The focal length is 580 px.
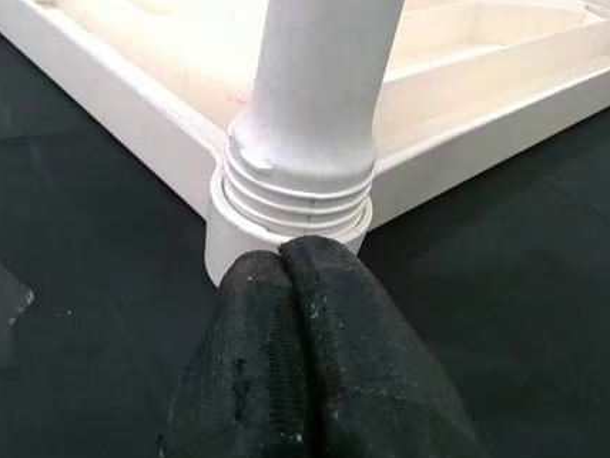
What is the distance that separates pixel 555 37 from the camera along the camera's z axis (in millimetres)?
349

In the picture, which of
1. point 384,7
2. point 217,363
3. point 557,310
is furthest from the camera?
point 557,310

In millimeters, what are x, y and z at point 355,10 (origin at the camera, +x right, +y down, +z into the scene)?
(11, -49, 129)

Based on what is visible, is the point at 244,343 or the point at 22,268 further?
the point at 22,268

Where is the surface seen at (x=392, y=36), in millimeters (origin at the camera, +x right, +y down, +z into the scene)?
(22, -48, 145)

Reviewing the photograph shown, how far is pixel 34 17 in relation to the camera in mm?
258

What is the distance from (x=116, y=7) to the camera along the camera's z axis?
0.295 m

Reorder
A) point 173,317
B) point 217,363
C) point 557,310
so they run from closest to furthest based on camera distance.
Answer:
point 217,363
point 173,317
point 557,310

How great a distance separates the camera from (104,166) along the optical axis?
22.2cm

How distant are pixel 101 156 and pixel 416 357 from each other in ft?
0.630

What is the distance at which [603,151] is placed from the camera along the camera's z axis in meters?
0.327

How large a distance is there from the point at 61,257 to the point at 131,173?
0.155 ft

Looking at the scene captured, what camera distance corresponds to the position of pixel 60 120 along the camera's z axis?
0.809 ft

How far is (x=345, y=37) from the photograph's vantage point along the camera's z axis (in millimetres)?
133

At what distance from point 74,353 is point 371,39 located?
0.369 ft

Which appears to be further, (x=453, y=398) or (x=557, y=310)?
(x=557, y=310)

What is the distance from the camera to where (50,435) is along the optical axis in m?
0.136

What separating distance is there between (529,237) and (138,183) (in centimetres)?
15.8

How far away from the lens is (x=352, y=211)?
16.5 centimetres

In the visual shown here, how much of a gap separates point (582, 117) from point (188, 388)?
320 mm

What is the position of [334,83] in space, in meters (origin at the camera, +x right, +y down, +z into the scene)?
(0.007, -0.035, 0.140)

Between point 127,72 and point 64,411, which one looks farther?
point 127,72

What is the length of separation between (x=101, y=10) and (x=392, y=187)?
0.197 metres
